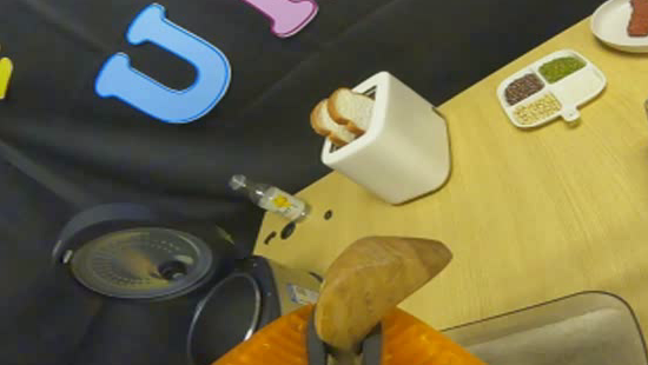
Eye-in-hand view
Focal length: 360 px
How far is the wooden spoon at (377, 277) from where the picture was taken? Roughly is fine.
About 11 centimetres.
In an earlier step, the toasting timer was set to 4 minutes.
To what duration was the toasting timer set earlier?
The toasting timer was set to 4 minutes.
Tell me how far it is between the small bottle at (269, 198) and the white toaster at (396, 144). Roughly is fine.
I get 38 centimetres.
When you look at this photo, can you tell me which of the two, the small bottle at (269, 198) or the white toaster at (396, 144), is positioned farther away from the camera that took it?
The small bottle.
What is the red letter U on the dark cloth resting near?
The letter U is blue rather than red, and it is near a pink letter.
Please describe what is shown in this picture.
A gripper with orange fingers holds a wooden utensil over a light wooden table with a toaster containing bread, a divided dish of beans and grains, a small bottle and a rice cooker, against a dark cloth with colourful letters.
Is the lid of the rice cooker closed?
No, it is open.
